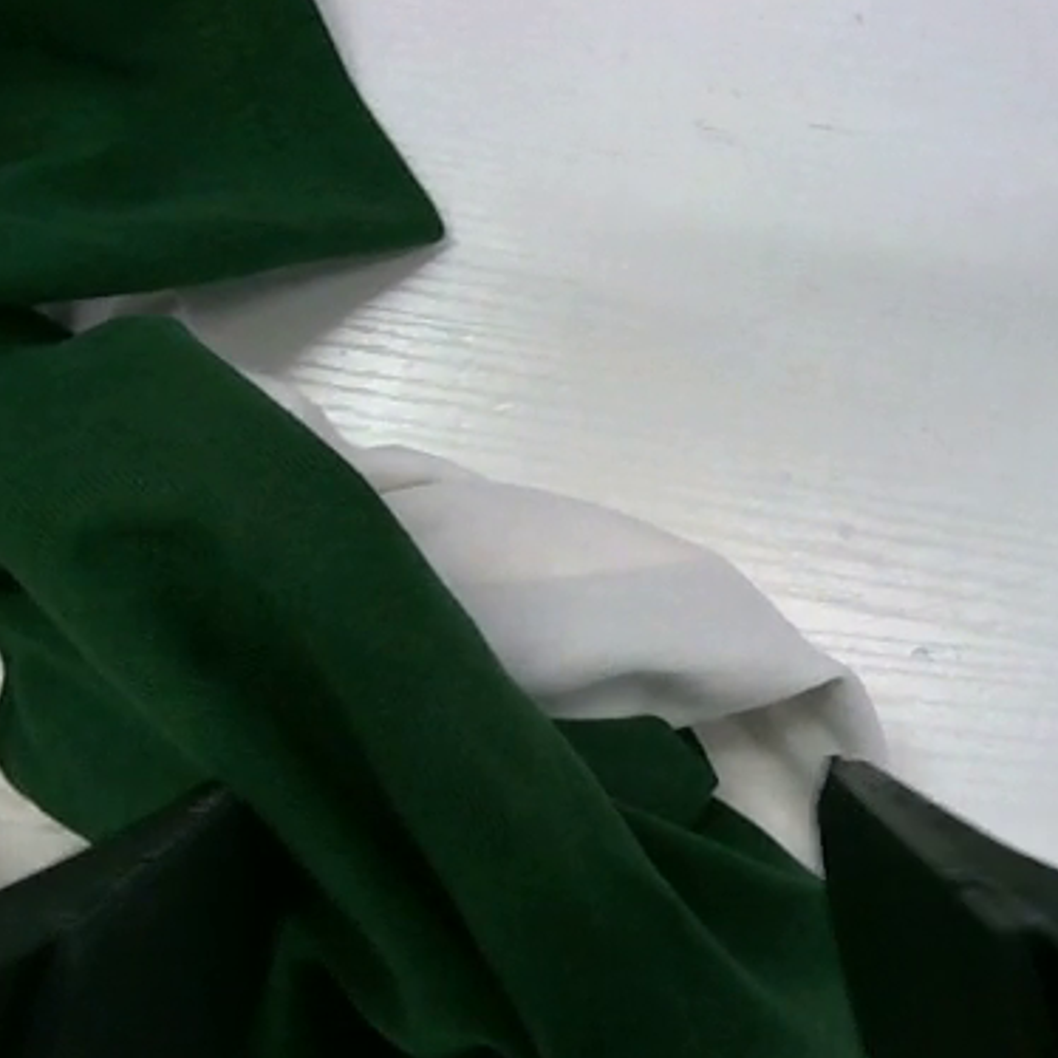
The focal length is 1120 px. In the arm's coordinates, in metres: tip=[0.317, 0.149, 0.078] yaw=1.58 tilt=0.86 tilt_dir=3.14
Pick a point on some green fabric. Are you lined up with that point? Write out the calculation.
Green fabric: at (550, 1033)
Spot straight below the gripper: (550, 782)
Error right in the image: about 0.000 m
Error up in the image: about -0.025 m
Image right, in the arm's axes = (cos(yaw), sin(yaw)) = (cos(1.58), sin(1.58)) = (-0.009, 1.000)
Image up, in the arm's axes = (-sin(yaw), cos(yaw)) = (-1.000, -0.009)
Move = error right * image right + error up * image up = 0.000 * (-0.009, 1.000) + (-0.025) * (-1.000, -0.009) = (0.025, 0.000) m
Target = tip + move = (0.317, 0.149) + (0.025, 0.000) = (0.342, 0.149) m
Distance to move = sqrt(0.025^2 + 0.000^2) = 0.025 m
Lined up (within 0.02 m)? 0.025 >= 0.02, so no
